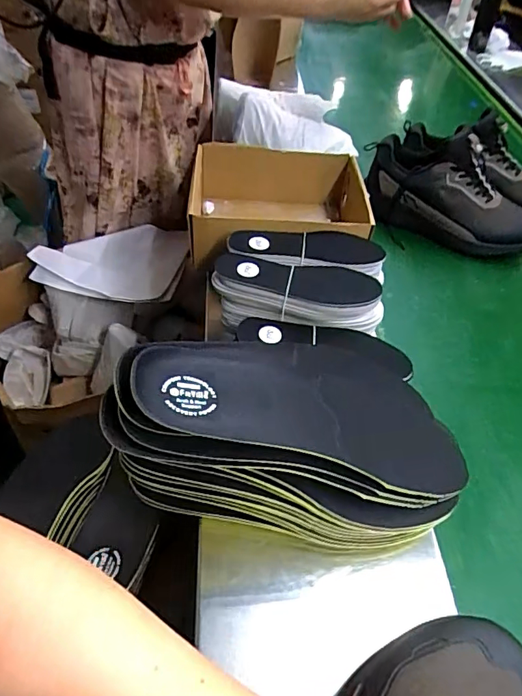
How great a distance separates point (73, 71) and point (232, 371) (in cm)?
80.3

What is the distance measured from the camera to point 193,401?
36.5cm

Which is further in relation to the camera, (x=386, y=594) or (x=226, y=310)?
(x=226, y=310)

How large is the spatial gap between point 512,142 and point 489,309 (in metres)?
0.350

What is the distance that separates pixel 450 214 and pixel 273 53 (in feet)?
2.741

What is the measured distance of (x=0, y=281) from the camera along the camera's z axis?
108.7 centimetres

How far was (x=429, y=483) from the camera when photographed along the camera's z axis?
0.413 meters

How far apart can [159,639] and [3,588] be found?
3.10 inches

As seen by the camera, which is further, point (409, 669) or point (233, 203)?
point (233, 203)

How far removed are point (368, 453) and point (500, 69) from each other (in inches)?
62.74

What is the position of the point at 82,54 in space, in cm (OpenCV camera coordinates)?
(-32.4, -53.1, 87.3)

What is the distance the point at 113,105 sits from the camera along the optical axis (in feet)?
3.019

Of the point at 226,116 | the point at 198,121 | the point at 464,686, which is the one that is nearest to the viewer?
the point at 464,686

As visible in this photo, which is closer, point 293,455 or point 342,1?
point 293,455

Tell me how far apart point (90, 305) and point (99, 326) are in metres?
0.050

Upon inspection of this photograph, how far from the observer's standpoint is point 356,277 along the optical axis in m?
0.627

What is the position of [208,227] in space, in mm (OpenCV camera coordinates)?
(-73, -169, 673)

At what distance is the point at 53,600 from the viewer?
23.0 centimetres

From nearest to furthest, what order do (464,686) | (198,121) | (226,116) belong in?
(464,686) < (226,116) < (198,121)

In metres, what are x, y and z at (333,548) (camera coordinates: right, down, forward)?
(0.072, 0.200, 0.479)

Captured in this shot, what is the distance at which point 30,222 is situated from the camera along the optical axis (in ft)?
5.802

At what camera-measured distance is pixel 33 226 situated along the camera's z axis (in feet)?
5.789

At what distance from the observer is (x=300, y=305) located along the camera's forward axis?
603mm
